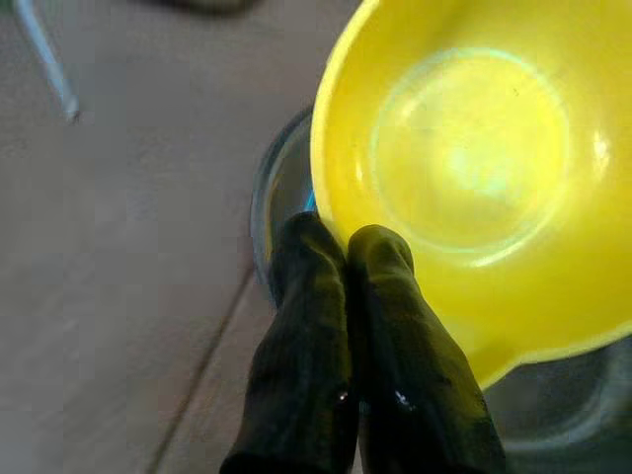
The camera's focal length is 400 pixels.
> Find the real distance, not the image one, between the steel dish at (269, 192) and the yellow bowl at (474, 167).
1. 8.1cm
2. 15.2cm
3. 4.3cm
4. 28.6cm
1
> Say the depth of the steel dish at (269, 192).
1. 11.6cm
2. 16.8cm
2
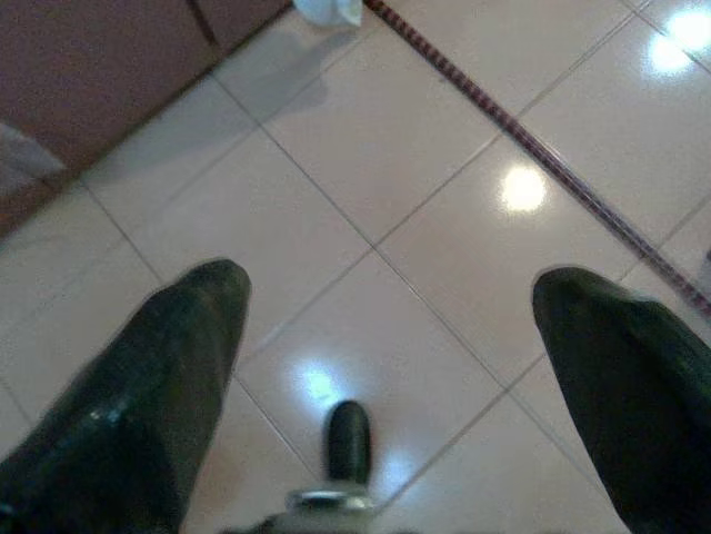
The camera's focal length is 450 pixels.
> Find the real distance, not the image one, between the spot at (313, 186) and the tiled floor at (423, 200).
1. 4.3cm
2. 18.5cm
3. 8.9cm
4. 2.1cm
2
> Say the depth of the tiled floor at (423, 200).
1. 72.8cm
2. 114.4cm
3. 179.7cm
1
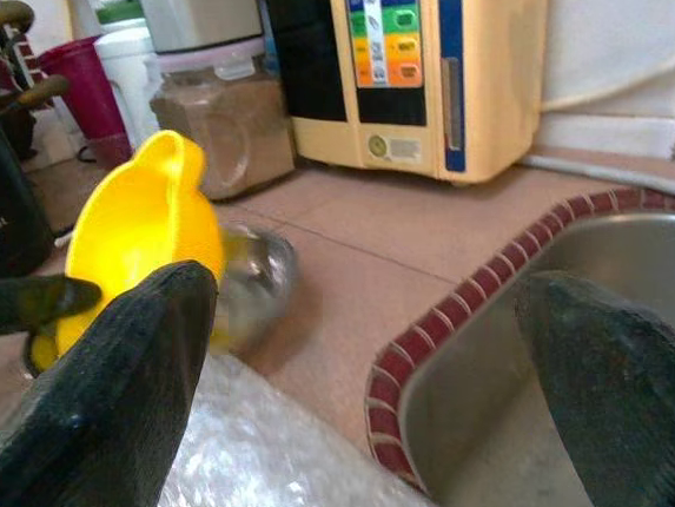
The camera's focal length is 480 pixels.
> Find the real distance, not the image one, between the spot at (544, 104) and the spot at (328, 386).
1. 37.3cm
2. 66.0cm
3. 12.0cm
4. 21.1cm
1
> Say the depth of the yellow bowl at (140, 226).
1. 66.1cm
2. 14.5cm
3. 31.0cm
3
